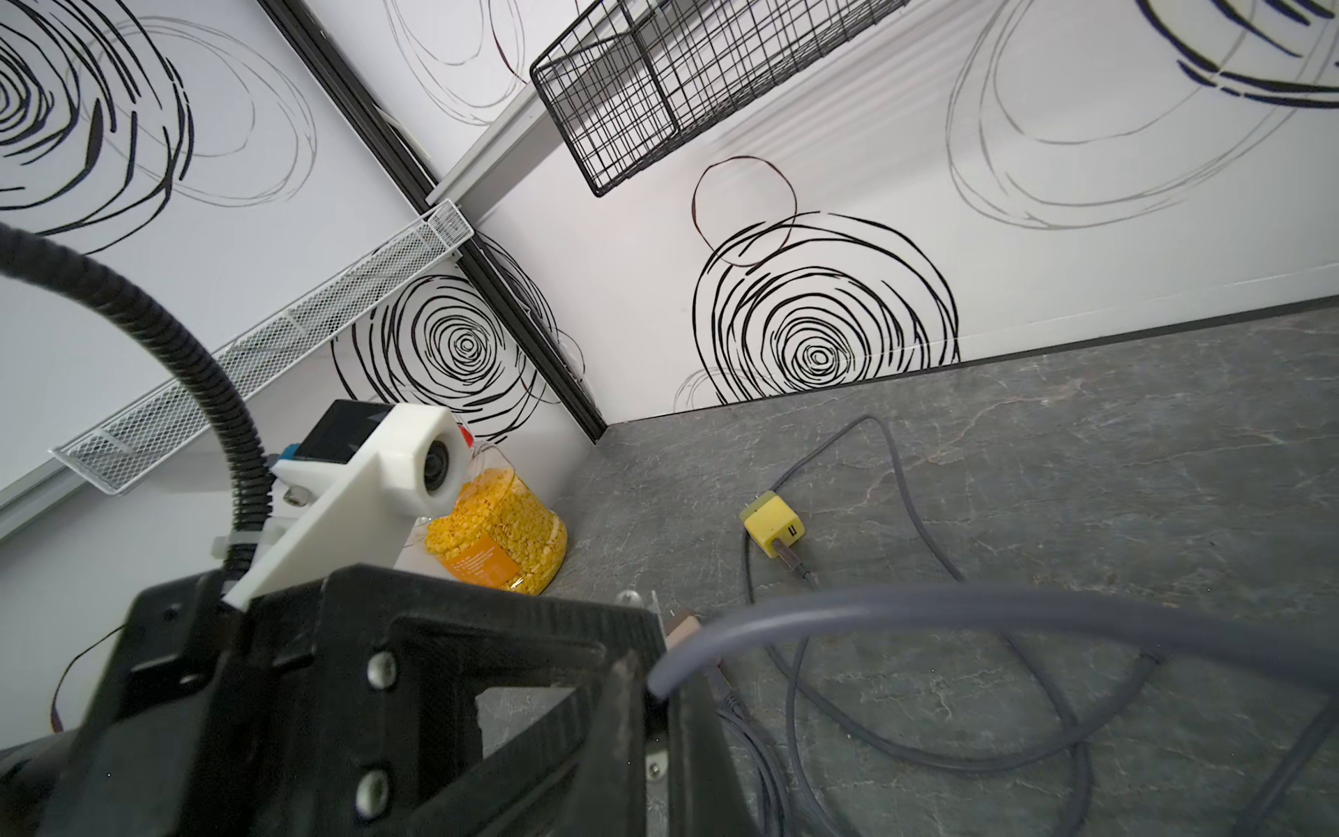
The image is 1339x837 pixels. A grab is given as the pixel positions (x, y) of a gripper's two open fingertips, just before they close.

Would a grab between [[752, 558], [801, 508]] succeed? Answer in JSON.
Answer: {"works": true}

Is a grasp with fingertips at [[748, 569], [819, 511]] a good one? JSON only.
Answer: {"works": true}

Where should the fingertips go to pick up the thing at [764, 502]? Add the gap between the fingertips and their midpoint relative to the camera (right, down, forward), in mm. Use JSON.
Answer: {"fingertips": [[755, 561], [809, 517]], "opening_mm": 61, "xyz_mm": [114, 102, 421]}

